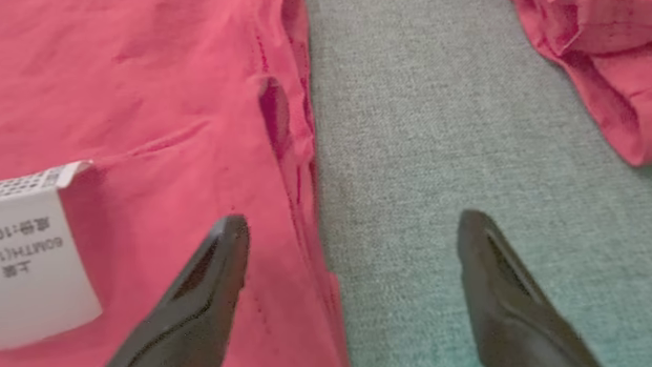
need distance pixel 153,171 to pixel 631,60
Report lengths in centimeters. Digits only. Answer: 14.1
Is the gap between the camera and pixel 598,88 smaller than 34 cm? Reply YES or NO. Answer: YES.
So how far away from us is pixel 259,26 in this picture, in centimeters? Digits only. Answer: 16.7
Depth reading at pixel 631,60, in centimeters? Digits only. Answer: 15.0
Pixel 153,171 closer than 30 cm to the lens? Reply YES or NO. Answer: YES.
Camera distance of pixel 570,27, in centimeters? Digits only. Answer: 16.2
